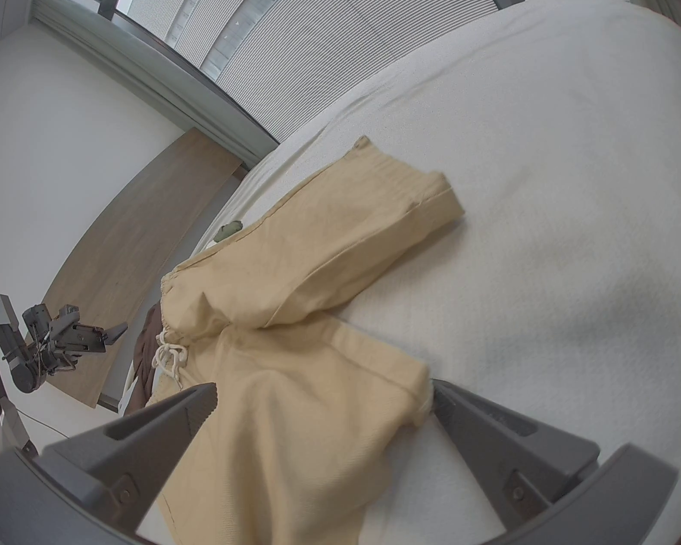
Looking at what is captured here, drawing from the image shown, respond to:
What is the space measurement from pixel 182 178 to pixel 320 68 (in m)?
0.891

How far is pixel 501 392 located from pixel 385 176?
178 millimetres

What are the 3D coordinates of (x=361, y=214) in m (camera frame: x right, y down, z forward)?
(0.018, -0.048, 0.179)

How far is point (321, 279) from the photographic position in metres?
0.126

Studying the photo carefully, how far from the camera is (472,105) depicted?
16.5 centimetres

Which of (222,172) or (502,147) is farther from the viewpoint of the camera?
(222,172)

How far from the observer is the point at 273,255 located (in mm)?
264

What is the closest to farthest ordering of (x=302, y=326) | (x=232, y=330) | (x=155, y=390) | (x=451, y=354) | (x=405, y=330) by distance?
(x=451, y=354)
(x=405, y=330)
(x=302, y=326)
(x=232, y=330)
(x=155, y=390)

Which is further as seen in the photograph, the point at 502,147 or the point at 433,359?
the point at 502,147

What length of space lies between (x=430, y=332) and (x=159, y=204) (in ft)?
4.020

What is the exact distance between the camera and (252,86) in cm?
93.6

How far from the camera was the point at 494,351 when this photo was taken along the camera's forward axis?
2.86 inches

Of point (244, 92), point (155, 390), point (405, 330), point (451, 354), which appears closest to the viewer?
point (451, 354)

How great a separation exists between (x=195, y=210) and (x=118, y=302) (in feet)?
1.878

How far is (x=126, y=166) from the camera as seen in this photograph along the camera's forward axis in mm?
775

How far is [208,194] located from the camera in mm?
1038

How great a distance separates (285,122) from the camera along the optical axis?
1.097 m

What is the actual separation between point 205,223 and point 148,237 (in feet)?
1.006

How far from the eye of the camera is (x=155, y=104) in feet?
2.852

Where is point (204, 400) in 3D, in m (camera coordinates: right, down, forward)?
(-0.056, 0.054, 0.075)

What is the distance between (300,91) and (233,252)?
1.077m

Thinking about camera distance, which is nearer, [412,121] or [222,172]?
[412,121]

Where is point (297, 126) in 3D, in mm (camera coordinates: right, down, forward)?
(-228, -825, 1104)
